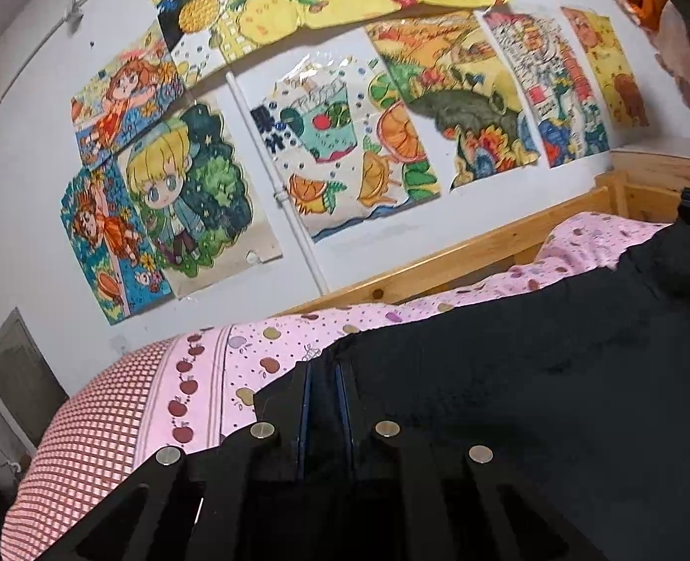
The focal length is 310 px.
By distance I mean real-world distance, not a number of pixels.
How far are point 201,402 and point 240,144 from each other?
451mm

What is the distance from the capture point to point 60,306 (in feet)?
1.93

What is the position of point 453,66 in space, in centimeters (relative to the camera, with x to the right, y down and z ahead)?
(21.9, -41.7, 46.1)

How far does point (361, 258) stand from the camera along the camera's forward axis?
1.892ft

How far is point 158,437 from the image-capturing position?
7.76 inches

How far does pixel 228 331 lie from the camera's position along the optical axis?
0.33 metres

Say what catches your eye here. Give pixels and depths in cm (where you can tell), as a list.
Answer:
- pink apple-print sheet (237, 364): 28.2 cm
- red checked pillow (94, 434): 18.2 cm
- large black garment (549, 369)

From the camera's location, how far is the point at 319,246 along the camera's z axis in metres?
0.57

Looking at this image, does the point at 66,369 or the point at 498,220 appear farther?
the point at 66,369

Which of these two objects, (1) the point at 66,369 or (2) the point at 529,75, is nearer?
(2) the point at 529,75

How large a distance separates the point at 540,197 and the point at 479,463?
660 millimetres

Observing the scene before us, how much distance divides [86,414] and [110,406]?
36 mm

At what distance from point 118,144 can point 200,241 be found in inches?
11.98

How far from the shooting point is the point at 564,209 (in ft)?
1.59

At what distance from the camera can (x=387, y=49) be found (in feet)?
1.48

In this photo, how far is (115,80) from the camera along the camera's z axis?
42.5 cm

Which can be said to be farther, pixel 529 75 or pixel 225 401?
pixel 529 75

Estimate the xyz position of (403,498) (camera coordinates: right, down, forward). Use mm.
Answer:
(13, 44, 50)
